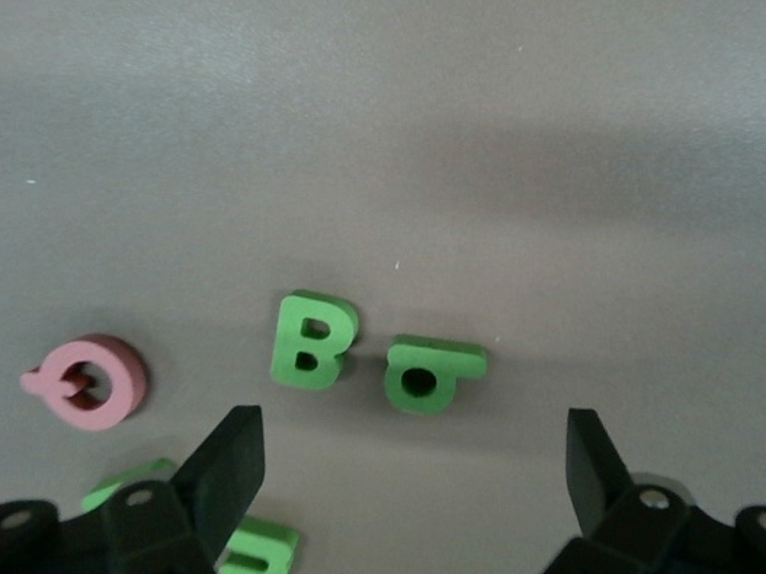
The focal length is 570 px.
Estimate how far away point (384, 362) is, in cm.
19.4
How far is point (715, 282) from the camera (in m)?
0.185
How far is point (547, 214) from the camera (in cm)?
18.2
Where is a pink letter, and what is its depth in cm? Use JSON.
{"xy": [87, 380], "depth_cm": 19.8}
